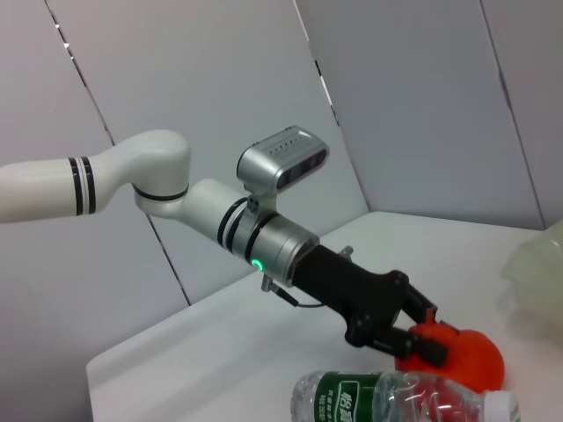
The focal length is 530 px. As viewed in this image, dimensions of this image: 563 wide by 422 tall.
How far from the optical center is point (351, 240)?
3.140 feet

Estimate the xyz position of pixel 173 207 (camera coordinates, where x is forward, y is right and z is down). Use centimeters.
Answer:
(55.8, -11.9, -0.5)

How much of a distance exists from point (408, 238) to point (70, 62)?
598 millimetres

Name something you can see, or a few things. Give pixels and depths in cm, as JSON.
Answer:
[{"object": "orange", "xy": [465, 356], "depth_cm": 44.1}]

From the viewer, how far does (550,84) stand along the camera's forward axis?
62.1 cm

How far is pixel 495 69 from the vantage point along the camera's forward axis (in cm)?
67.7

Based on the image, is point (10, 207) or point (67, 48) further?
point (67, 48)

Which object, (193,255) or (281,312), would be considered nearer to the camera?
(281,312)

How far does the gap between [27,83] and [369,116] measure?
21.79 inches

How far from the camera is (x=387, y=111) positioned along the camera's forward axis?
89.4 cm

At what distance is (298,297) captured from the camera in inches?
31.32

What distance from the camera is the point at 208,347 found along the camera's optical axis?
74.6cm

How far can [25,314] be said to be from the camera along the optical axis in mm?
851

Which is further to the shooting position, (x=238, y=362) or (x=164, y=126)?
(x=164, y=126)

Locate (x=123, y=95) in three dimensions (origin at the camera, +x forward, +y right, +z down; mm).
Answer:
(872, -267, -190)

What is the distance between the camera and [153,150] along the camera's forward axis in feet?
1.71

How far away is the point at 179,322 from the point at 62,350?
0.638 feet

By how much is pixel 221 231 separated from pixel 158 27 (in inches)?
19.52
